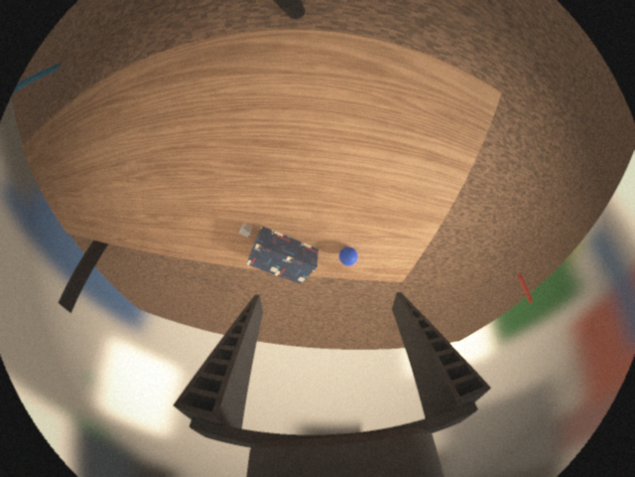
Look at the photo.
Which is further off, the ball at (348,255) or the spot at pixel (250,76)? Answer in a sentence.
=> When the ball at (348,255) and the spot at pixel (250,76) are compared by camera distance, the farther is the ball at (348,255).
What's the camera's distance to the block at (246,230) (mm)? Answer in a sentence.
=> The camera is separated from the block at (246,230) by 397 mm.
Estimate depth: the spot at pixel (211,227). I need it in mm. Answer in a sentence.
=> The estimated depth of the spot at pixel (211,227) from the camera is 419 mm.
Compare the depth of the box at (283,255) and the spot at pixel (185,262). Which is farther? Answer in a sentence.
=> Depth comparison of the box at (283,255) and the spot at pixel (185,262): the farther is the spot at pixel (185,262).
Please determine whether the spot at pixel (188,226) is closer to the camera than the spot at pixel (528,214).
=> yes
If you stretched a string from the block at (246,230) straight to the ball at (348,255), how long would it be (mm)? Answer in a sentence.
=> A string stretched from the block at (246,230) to the ball at (348,255) would measure 209 mm.
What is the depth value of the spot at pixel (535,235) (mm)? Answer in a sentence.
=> In camera coordinates, the spot at pixel (535,235) has a depth of 1455 mm.
